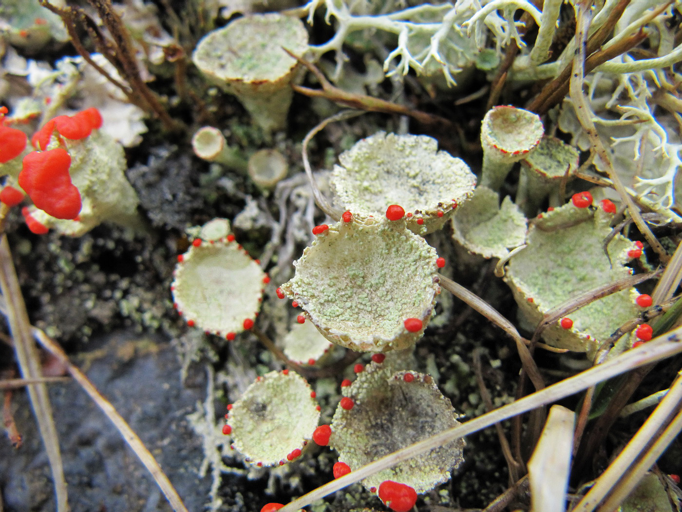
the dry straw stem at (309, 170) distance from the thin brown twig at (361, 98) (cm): 0.6
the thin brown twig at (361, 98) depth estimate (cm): 3.4
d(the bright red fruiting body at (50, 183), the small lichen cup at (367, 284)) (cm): 1.7
